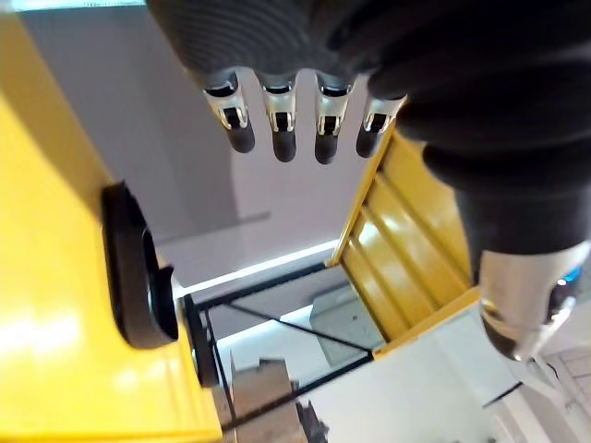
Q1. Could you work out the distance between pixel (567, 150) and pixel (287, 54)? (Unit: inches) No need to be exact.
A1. 4 in

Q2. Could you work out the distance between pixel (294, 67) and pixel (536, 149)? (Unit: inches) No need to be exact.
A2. 4 in

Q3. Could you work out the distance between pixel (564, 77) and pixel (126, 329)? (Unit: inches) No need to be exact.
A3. 17 in

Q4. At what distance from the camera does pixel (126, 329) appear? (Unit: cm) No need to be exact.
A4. 35 cm

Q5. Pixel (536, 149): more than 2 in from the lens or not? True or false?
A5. true

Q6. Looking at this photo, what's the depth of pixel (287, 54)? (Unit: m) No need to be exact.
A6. 0.11 m

